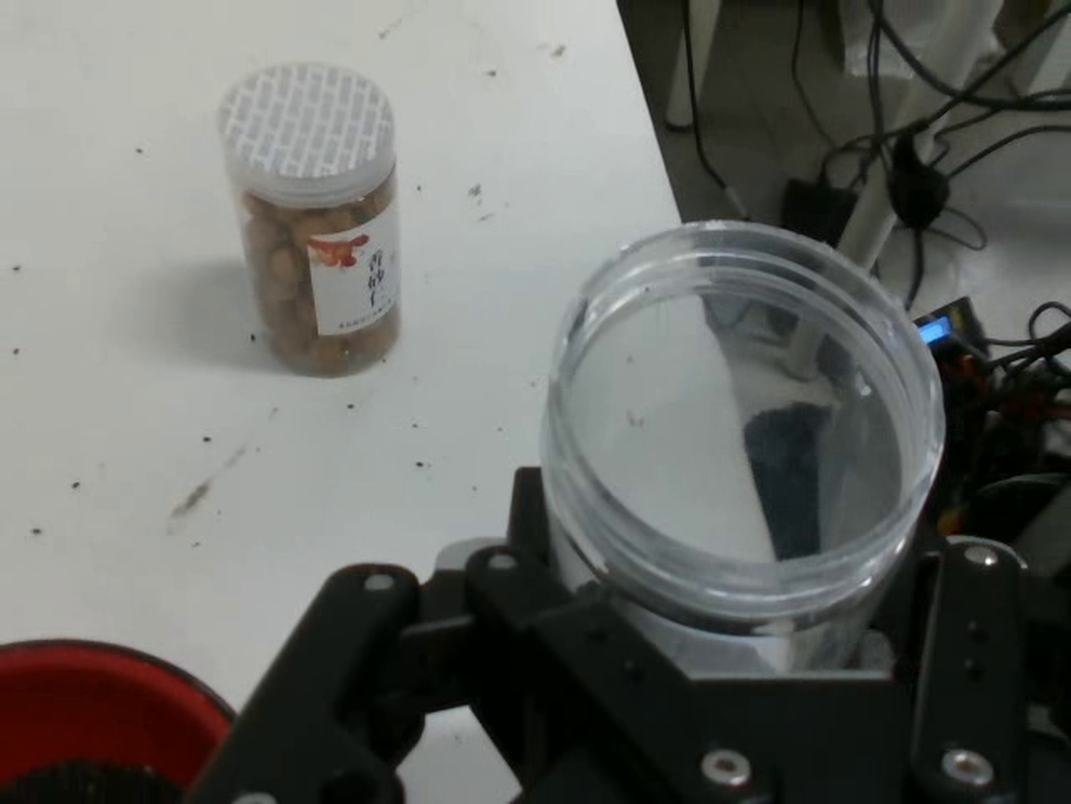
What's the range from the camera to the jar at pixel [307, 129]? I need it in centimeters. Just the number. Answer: 37
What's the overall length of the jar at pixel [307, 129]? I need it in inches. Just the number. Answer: 5
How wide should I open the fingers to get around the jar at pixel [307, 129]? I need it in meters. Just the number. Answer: 0.06
